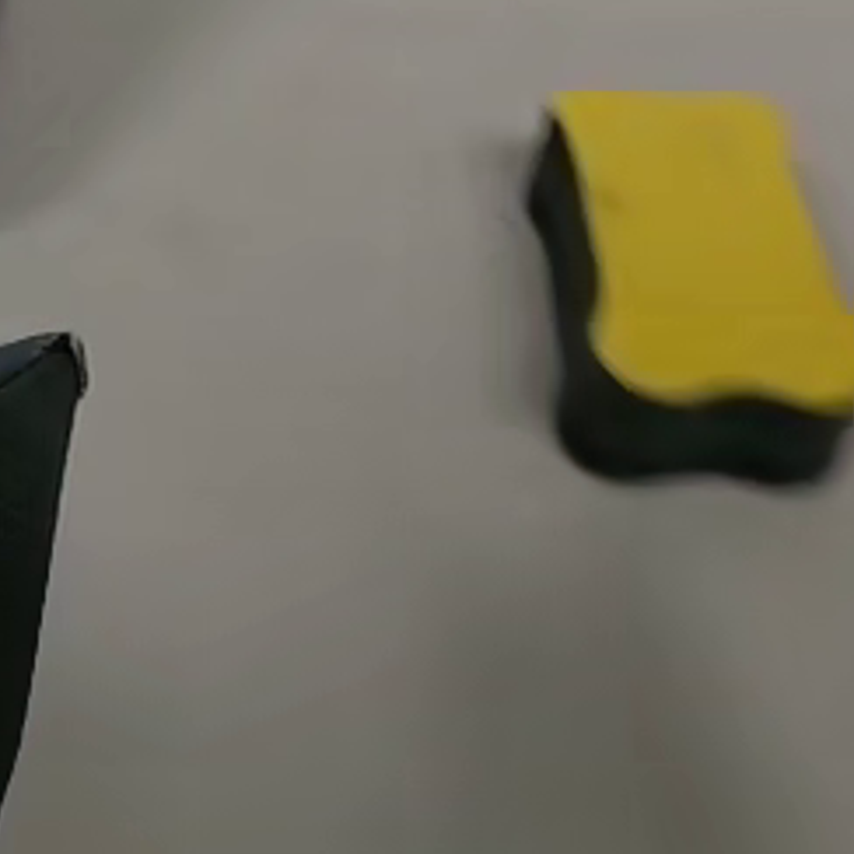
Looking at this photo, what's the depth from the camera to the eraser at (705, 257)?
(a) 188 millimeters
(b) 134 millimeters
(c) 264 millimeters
a

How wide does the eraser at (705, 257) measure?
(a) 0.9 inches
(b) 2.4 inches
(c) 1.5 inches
c

